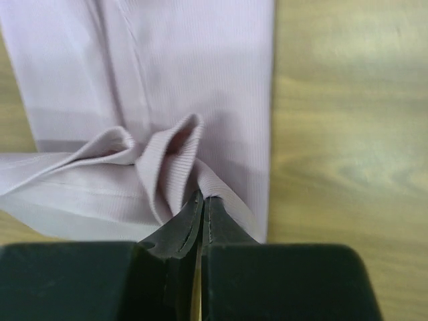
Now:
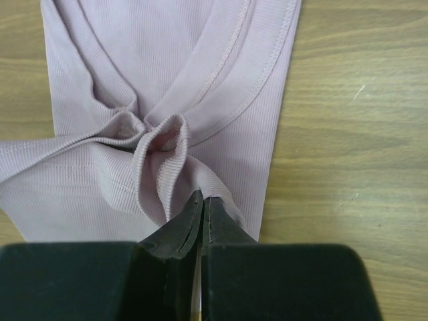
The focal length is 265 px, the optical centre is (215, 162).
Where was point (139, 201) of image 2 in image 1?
moved
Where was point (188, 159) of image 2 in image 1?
moved
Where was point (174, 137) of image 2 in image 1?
moved
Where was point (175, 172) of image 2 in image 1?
moved
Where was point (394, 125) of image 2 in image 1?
out of view
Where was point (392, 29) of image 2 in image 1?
out of view
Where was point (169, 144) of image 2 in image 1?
moved
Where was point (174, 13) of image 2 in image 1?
out of view
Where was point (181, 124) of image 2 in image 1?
moved
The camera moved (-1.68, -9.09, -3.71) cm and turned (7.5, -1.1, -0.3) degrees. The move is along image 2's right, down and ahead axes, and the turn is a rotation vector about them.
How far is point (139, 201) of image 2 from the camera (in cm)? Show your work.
Same point in image 1: it moved, so can't triangulate
Depth ≈ 15.1 cm
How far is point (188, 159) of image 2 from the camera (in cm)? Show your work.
Same point in image 1: it moved, so can't triangulate
Depth ≈ 16.4 cm
